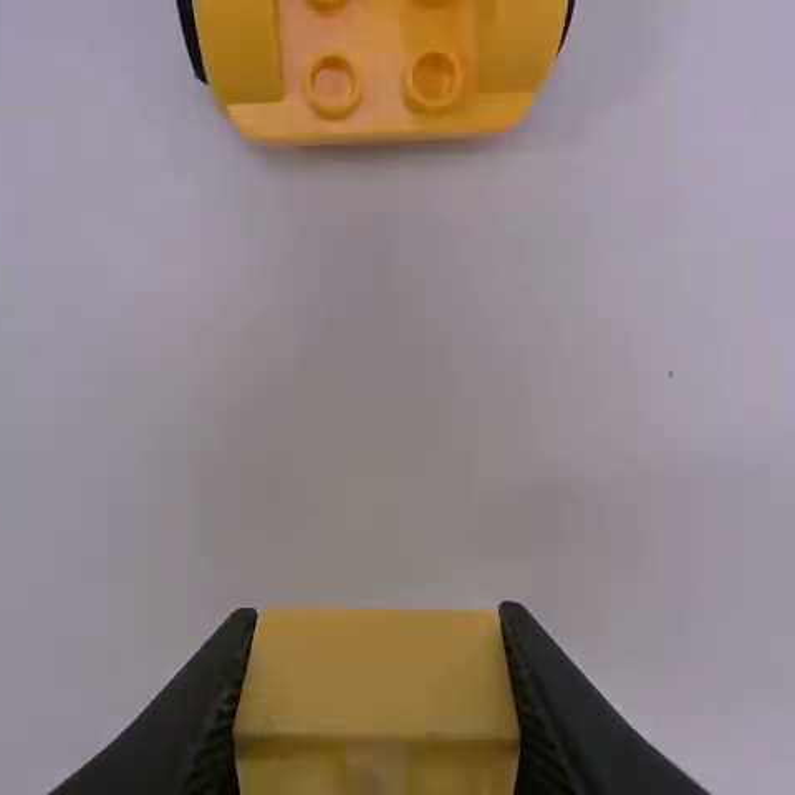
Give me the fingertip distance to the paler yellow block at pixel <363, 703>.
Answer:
2.4 centimeters
